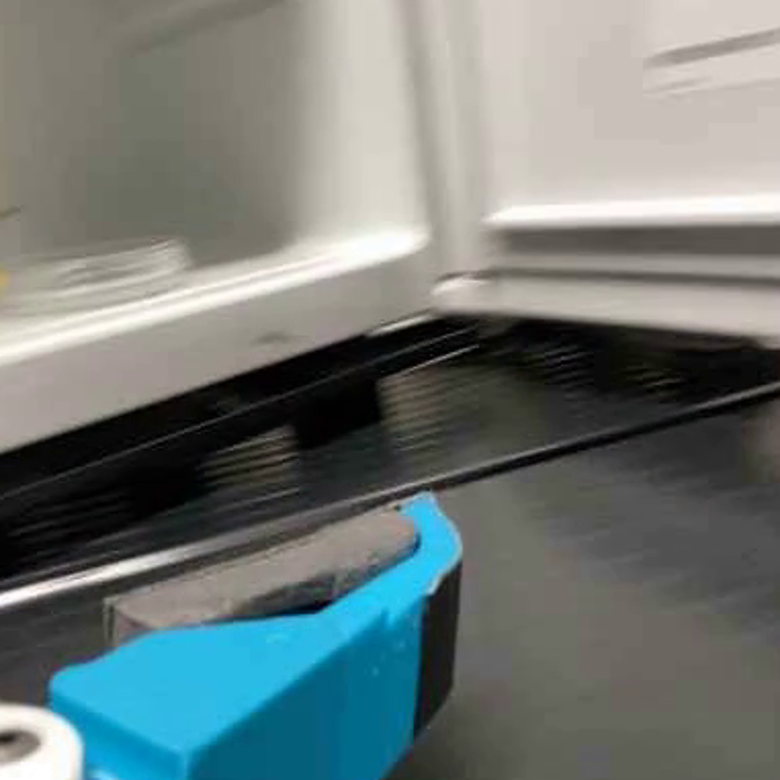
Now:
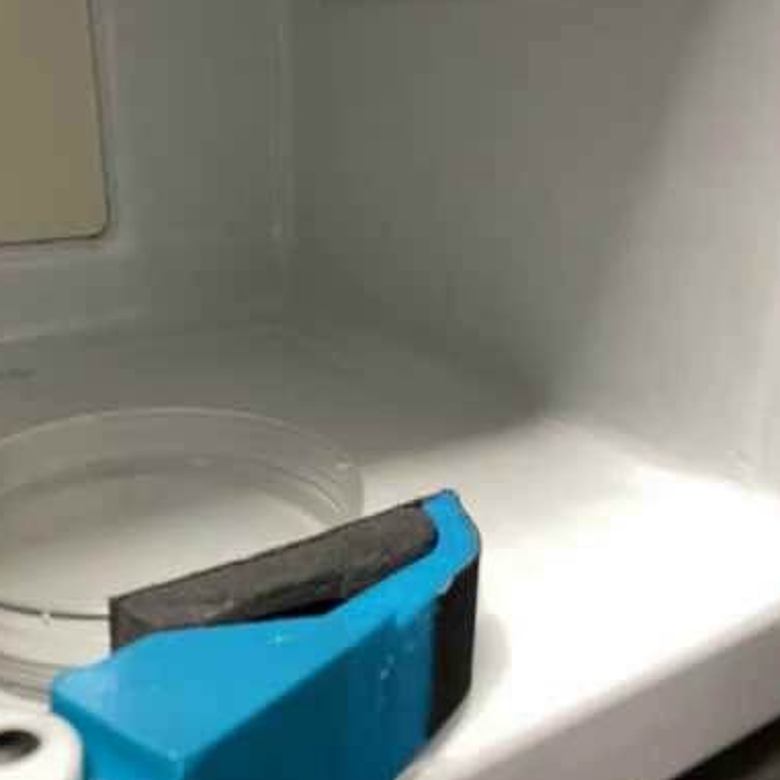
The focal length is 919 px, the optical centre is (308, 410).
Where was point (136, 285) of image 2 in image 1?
[43, 243]
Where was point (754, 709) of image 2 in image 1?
[375, 317]
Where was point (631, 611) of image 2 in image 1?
[307, 272]
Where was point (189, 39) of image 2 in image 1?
[57, 85]
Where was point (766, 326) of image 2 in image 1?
[358, 154]
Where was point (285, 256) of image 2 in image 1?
[139, 219]
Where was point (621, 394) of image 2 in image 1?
[317, 217]
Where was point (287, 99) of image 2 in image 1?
[124, 117]
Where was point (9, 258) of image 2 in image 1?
out of view
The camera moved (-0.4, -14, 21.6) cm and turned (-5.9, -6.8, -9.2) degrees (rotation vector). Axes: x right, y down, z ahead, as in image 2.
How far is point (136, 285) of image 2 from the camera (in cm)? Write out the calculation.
In image 1: (43, 243)
Lens distortion: small
Corrected for the turn = (43, 243) rotated by (5.9, 6.8, 9.2) degrees = (189, 117)
Disparity in y = 117 − 285 = -168 px
Pixels from centre = 117 − 410 = -293 px
Depth = (focal length × move down − pixels from centre × move ahead) ÷ disparity = (919 × (-14) − (-293) × 21.6) ÷ (-168) = (-12866 − (-6328.8)) ÷ (-168) = -6537.2 ÷ (-168) = 38.9 cm
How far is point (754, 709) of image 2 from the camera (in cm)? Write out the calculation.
In image 1: (375, 317)
Lens distortion: small
Corrected for the turn = (375, 317) rotated by (5.9, 6.8, 9.2) degrees = (510, 239)
Disparity in y = 239 − 709 = -470 px
Pixels from centre = 239 − 410 = -171 px
Depth = (focal length × move down − pixels from centre × move ahead) ÷ disparity = (919 × (-14) − (-171) × 21.6) ÷ (-470) = (-12866 − (-3693.6)) ÷ (-470) = -9172.4 ÷ (-470) = 19.5 cm
